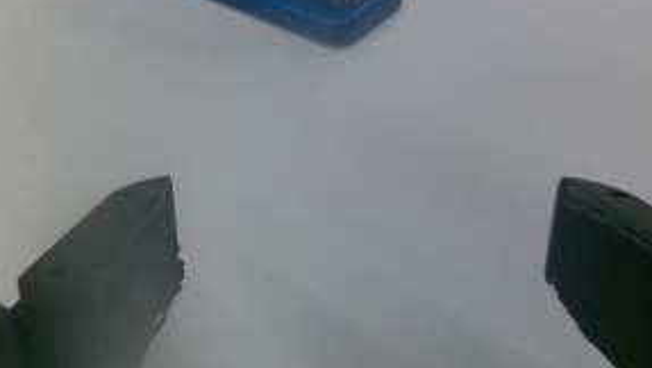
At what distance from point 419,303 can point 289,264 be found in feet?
0.12

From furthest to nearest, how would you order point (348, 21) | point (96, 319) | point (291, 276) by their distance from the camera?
1. point (348, 21)
2. point (291, 276)
3. point (96, 319)

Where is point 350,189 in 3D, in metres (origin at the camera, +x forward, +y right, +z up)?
(0.159, 0.008, -0.002)

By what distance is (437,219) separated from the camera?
15.1 centimetres

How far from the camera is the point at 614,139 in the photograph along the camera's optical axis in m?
0.17

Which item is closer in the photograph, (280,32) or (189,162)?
(189,162)

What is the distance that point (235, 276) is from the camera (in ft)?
0.47

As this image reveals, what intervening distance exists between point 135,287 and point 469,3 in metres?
0.20

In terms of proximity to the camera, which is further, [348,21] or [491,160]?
[348,21]

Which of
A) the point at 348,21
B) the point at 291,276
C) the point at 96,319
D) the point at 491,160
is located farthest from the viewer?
the point at 348,21

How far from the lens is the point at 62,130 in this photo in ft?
0.60

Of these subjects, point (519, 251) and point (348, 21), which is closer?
point (519, 251)

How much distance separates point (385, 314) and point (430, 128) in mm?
72

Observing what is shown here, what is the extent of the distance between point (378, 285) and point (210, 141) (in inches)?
3.15

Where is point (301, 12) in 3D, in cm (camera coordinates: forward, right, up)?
(20.6, -1.1, 7.2)

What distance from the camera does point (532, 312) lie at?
0.431 feet

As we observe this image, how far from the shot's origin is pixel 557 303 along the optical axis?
133mm

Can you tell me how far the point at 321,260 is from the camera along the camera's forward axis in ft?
0.47

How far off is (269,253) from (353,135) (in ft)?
0.18

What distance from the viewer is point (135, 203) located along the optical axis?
0.274 ft

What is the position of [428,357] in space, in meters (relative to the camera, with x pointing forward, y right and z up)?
(0.125, 0.026, -0.044)

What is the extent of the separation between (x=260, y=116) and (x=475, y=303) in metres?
0.10

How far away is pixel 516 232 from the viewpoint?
14.7 cm
